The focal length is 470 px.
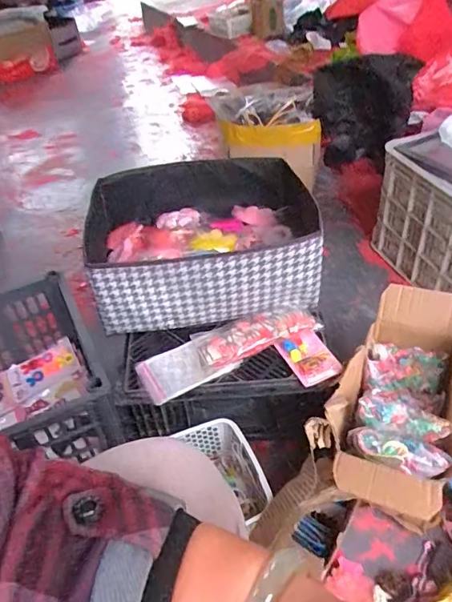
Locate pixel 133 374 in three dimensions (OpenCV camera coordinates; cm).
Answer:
(-16.4, 13.0, 83.7)

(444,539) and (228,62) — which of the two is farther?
(228,62)

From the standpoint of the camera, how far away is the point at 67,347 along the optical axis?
1.000 metres

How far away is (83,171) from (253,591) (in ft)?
5.841

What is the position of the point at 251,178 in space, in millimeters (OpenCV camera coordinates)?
(58, -284, 1090)

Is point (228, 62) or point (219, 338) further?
point (228, 62)

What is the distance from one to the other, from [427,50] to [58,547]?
1877mm

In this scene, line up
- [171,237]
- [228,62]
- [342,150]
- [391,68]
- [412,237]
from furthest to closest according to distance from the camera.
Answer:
[228,62] → [342,150] → [391,68] → [412,237] → [171,237]

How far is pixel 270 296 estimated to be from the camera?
86.4 cm

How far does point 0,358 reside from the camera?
0.983 m

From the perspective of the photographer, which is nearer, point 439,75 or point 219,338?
point 219,338

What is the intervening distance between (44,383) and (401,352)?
71.2 cm

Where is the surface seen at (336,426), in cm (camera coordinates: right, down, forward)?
(17.8, 20.1, 75.7)

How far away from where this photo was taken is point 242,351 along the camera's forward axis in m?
0.825

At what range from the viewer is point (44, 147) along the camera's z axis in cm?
214.0

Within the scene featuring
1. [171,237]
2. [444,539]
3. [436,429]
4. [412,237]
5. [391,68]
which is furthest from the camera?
[391,68]

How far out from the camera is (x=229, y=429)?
2.818 feet

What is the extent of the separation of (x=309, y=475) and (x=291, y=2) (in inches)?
92.21

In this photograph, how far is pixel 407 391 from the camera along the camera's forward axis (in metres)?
0.830

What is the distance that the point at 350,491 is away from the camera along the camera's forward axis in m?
0.647

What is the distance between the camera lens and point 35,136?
6.996 feet

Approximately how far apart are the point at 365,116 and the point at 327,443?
1.119 metres

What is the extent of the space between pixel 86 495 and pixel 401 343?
2.349 feet
